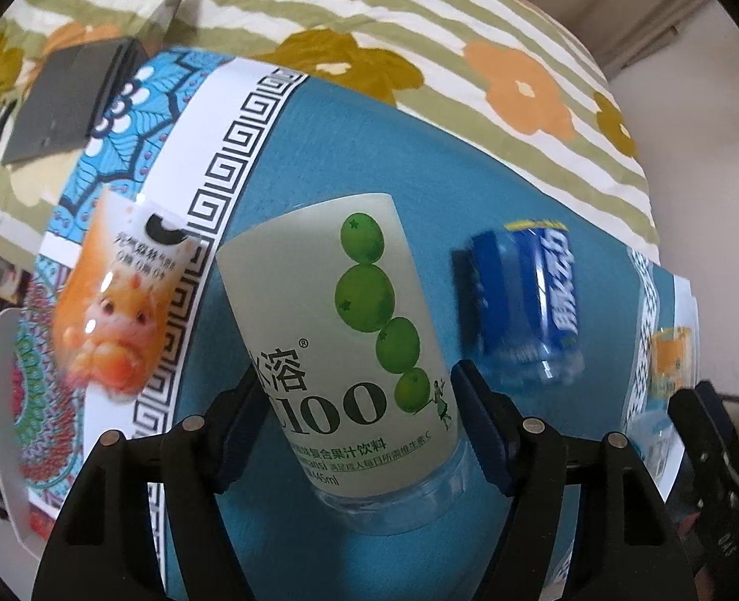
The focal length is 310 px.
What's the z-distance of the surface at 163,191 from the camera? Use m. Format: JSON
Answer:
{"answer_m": 0.145}
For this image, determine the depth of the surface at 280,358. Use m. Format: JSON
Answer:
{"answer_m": 0.079}
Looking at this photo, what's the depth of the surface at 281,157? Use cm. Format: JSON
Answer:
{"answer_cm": 16.6}
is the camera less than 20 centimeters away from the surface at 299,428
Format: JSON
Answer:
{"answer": true}
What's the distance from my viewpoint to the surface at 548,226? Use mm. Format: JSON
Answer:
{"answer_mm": 136}
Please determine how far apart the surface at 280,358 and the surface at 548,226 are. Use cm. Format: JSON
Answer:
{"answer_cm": 13.8}
